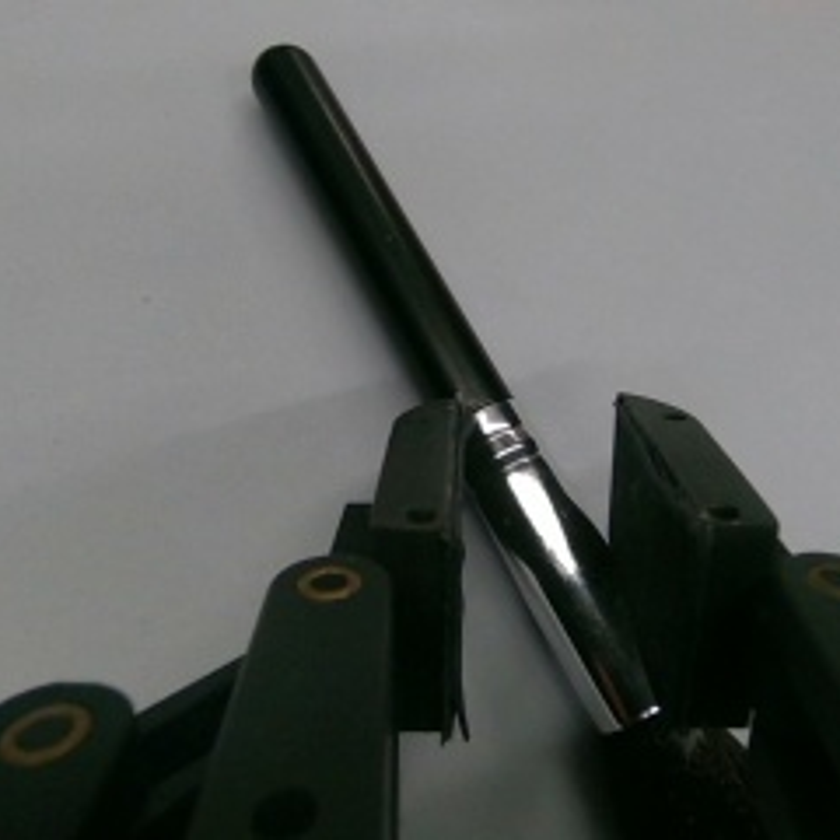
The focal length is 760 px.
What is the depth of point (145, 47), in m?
0.134
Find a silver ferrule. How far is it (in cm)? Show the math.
Position in the image: (558, 561)
Edges: (479, 410), (644, 719)
Apparent span = √((644 − 479)² + (719 − 410)²) = 350 px
Actual span ≈ 4.0 cm
Depth = focal length × actual span ÷ apparent span = 760 × 4.0 ÷ 350 = 8.7 cm
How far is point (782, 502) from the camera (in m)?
0.122
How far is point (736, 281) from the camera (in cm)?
13.6
